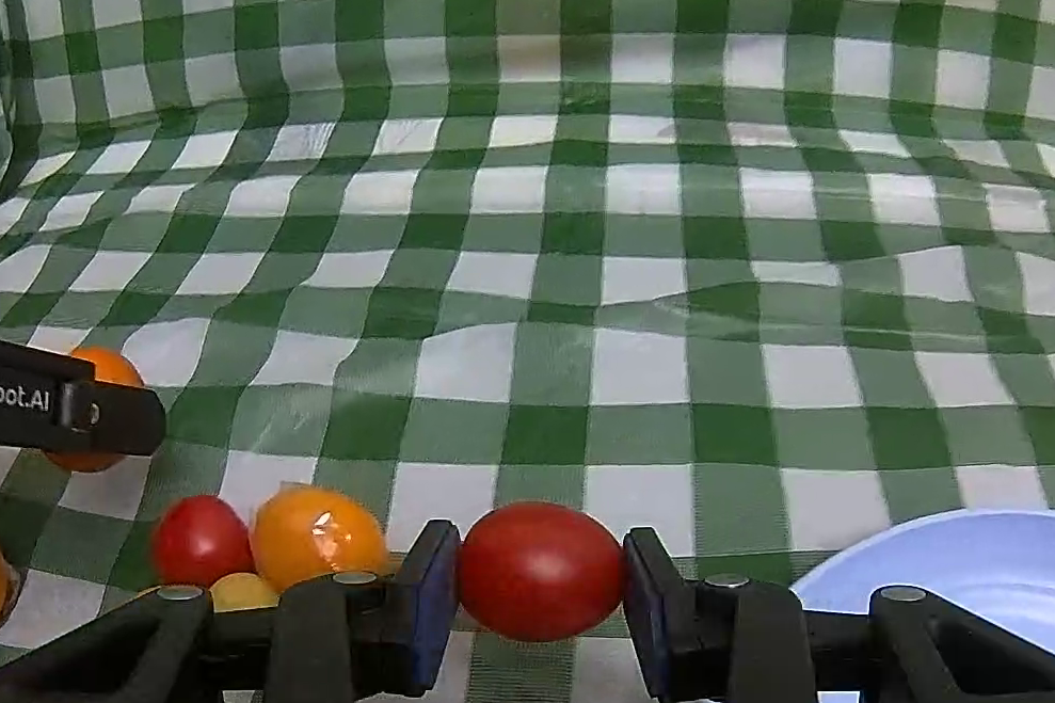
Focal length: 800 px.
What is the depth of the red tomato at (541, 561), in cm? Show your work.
Physical span ≈ 2.4 cm
Endpoints: (541, 502), (541, 640)
Span in pixels = 640 − 502 = 138 px
Depth = focal length × physical span / span in pixels = 800 × 2.4 / 138 = 13.9 cm
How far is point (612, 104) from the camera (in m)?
0.412
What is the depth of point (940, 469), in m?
0.235
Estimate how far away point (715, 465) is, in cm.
24.3
